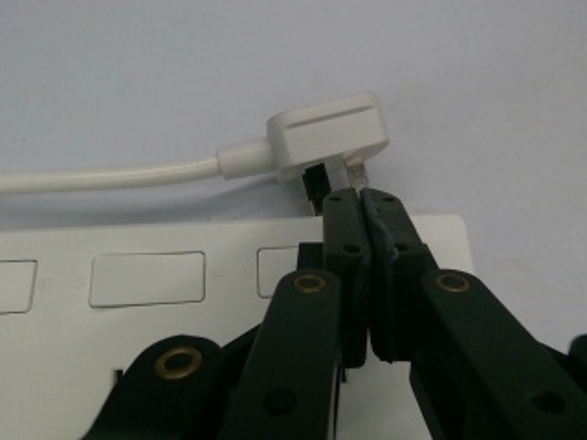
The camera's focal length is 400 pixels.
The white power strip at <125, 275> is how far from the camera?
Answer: about 11.2 centimeters
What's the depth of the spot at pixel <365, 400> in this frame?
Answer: about 10.2 centimeters
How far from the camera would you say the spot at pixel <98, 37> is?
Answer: about 16.7 centimeters
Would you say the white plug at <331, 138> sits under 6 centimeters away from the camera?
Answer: no
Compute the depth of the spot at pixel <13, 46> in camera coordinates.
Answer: about 16.5 centimeters
